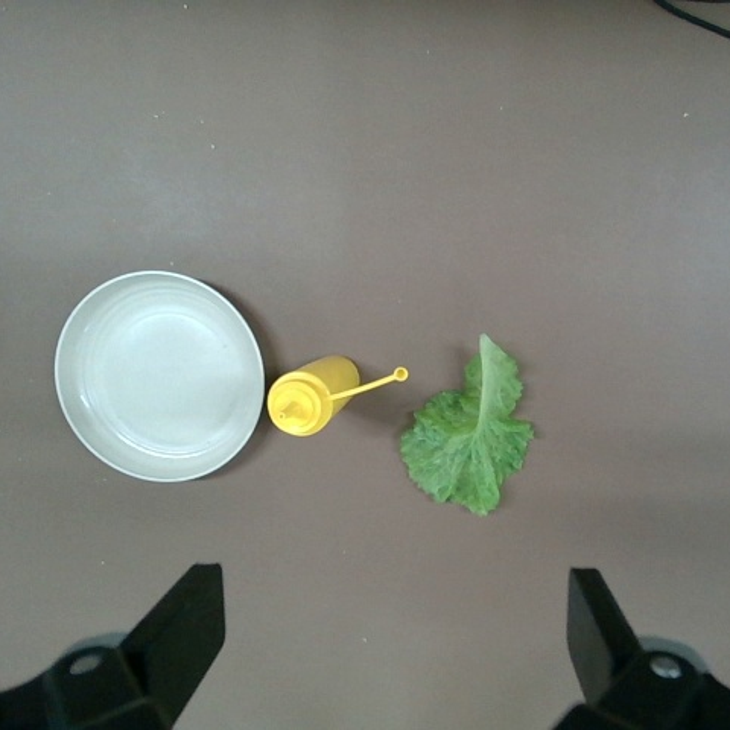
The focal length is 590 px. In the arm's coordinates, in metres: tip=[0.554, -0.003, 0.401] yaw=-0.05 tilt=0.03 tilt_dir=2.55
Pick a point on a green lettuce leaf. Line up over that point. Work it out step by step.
Green lettuce leaf: at (464, 444)
Where the gripper would land: (437, 388)
Gap right in the image ≈ 0.025 m
Gap up in the image ≈ -0.050 m
Image right, in the arm's axes = (cos(yaw), sin(yaw)) = (cos(-0.05), sin(-0.05)) = (0.999, -0.050)
Image up, in the arm's axes = (-sin(yaw), cos(yaw)) = (0.050, 0.999)
Move = gap right × image right + gap up × image up = 0.025 × (0.999, -0.050) + (-0.050) × (0.050, 0.999) = (0.022, -0.051) m
Target = tip + move = (0.554, -0.003) + (0.022, -0.051) = (0.576, -0.054) m
Distance to move = √(0.022² + (-0.051)²) = 0.056 m
Lined up before the move (within 0.02 m)? 0.056 ≥ 0.02, so no
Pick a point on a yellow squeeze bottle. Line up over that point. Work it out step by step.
Yellow squeeze bottle: at (309, 394)
Where the gripper would land: (437, 388)
Gap right in the image ≈ -0.086 m
Gap up in the image ≈ 0.018 m
Image right, in the arm's axes = (cos(yaw), sin(yaw)) = (cos(-0.05), sin(-0.05)) = (0.999, -0.050)
Image up, in the arm's axes = (-sin(yaw), cos(yaw)) = (0.050, 0.999)
Move = gap right × image right + gap up × image up = -0.086 × (0.999, -0.050) + 0.018 × (0.050, 0.999) = (-0.085, 0.022) m
Target = tip + move = (0.554, -0.003) + (-0.085, 0.022) = (0.469, 0.019) m
Distance to move = √((-0.085)² + 0.022²) = 0.088 m
Lined up before the move (within 0.02 m)? 0.088 ≥ 0.02, so no
